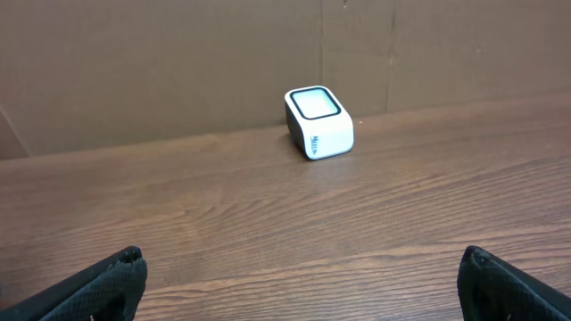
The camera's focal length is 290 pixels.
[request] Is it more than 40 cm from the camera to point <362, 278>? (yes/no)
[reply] no
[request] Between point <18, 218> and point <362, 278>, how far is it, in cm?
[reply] It comes to 47.7 cm.
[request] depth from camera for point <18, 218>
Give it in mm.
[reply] It's roughly 411 mm from the lens.
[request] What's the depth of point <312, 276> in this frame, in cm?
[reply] I'd say 29.0 cm.
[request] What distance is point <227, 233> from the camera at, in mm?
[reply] About 354 mm.
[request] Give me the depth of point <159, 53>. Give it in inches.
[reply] Around 21.5 in.
